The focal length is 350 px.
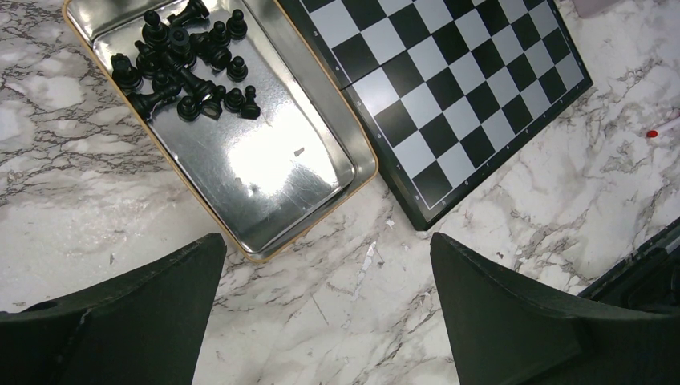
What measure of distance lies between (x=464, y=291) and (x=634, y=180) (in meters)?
0.474

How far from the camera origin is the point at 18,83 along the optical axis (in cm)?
22.4

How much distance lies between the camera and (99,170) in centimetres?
23.7

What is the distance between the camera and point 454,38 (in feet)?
1.068

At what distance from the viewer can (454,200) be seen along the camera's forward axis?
320mm

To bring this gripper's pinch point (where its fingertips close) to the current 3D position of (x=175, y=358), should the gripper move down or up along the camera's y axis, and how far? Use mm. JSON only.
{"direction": "down", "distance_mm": 30}

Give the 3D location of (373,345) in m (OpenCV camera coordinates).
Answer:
(0.026, 0.131, 0.305)

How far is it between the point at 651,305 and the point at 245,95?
1.741ft

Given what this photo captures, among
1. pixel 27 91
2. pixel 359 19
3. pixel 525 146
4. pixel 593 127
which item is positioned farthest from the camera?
pixel 593 127

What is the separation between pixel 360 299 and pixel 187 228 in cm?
15.3

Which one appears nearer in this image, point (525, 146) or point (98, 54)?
point (98, 54)

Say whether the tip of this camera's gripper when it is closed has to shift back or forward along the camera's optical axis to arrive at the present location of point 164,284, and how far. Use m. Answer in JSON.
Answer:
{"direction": "back", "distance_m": 0.051}

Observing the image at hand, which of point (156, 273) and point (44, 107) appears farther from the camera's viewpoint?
point (44, 107)

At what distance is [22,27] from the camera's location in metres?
0.225

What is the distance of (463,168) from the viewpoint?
12.79 inches

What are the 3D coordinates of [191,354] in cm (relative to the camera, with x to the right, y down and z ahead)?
(-5.1, 5.3, 11.5)

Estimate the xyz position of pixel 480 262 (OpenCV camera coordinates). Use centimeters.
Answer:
(4.2, 2.0, 10.6)

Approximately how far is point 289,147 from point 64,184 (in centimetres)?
15.6

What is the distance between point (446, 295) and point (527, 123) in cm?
29.6

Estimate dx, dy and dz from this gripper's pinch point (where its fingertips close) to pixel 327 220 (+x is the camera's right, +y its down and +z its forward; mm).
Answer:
(-6, 1, 145)

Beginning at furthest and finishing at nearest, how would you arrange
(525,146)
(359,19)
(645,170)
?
(645,170), (525,146), (359,19)

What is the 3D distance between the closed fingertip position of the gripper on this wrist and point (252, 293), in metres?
0.148

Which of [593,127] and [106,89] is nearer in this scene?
[106,89]

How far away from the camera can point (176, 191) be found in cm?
25.4

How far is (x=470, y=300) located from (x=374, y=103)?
22.0 cm

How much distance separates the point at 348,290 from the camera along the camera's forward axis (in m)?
0.299

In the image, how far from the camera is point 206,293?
12.8 cm
